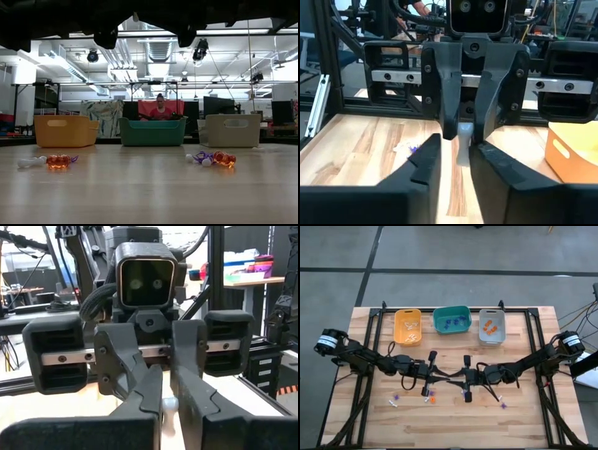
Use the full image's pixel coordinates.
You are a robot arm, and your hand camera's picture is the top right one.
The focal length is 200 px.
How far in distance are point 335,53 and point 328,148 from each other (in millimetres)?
224

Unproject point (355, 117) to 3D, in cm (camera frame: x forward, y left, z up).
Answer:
(52.1, 24.9, -1.4)

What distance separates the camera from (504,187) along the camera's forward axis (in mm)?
65

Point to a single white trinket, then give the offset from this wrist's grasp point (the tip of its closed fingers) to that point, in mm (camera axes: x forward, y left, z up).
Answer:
(464, 130), offset (-7, -3, 8)

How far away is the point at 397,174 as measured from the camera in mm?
62

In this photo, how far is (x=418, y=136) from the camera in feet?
1.55

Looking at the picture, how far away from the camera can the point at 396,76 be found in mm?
165

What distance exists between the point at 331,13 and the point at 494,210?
0.51 metres

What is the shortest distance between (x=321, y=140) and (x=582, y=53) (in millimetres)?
472

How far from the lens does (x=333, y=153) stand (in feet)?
1.26

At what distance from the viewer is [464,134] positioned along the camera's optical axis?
103 mm

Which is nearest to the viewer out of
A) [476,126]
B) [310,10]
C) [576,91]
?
[476,126]

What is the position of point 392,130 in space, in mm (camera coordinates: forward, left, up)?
(482, 136, -46)

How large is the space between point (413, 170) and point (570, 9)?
5.62 m

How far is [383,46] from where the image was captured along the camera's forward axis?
15.7 centimetres

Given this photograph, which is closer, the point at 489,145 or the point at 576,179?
the point at 489,145

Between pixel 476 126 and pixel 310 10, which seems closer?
pixel 476 126

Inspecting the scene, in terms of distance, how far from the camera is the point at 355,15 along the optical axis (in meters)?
1.50
